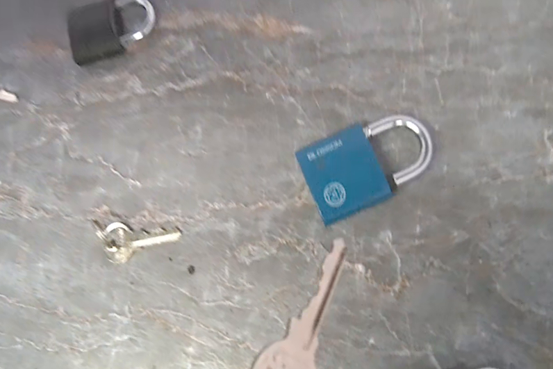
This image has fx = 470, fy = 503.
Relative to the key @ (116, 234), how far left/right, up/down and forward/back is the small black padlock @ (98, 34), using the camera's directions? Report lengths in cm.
left by 1.5 / up by 10.5 / forward by 1.6
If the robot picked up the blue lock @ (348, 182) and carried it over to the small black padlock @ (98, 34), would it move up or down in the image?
up
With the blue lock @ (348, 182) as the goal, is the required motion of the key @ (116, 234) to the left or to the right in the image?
right
